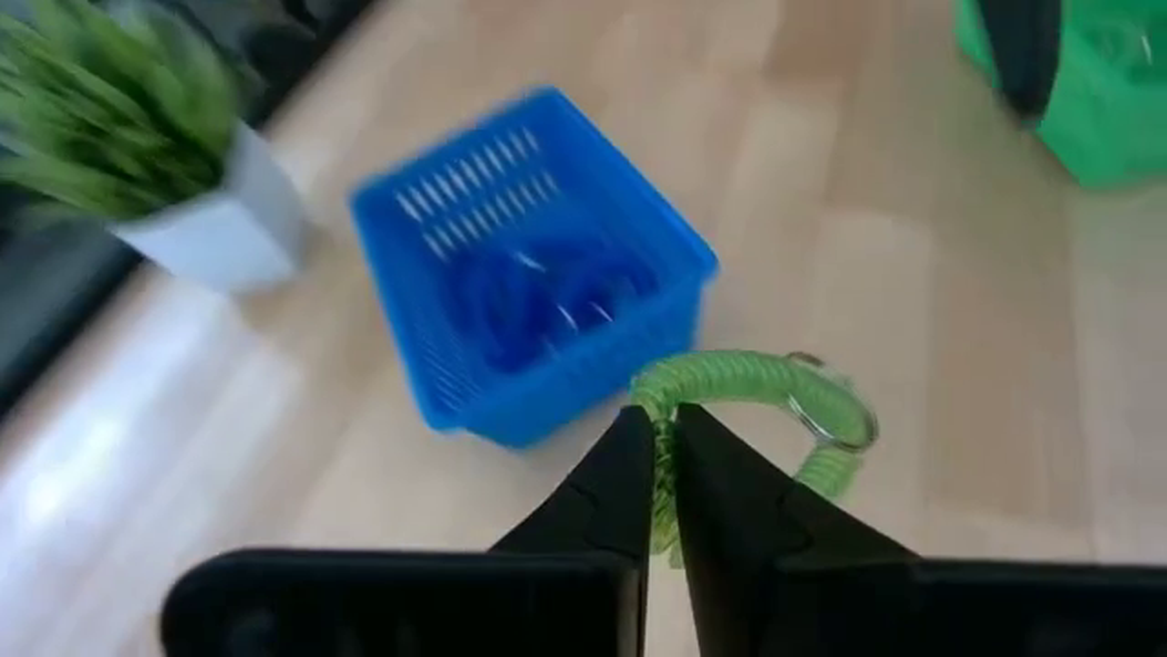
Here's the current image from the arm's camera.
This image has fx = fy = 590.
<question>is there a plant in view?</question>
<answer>yes, at the upper left</answer>
<question>How far from the camera would you say the blue square tray located at (529,274) is in meters? Just the number.</question>
<answer>0.273</answer>
<question>I'm about to grab the blue square tray located at (529,274). How wide is it in meters? Just the number.</question>
<answer>0.120</answer>
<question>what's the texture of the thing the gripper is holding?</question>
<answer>it has a ridged, tightly coiled texture.</answer>
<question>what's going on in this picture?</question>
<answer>a black gripper holds a light green coiled loop with a metal ring over a wooden surface, near a blue basket, a potted plant and a green container.</answer>
